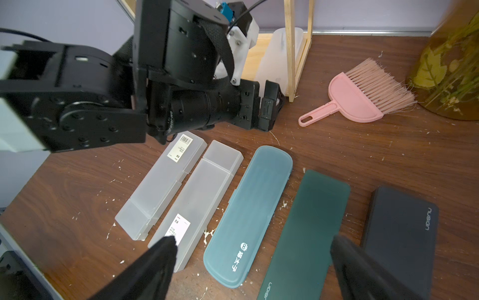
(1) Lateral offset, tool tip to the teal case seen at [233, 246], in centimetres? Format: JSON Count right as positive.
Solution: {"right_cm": -2.3}
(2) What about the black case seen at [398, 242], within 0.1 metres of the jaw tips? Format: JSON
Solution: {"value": false}
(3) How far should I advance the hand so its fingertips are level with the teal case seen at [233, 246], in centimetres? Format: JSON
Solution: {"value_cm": 11.3}
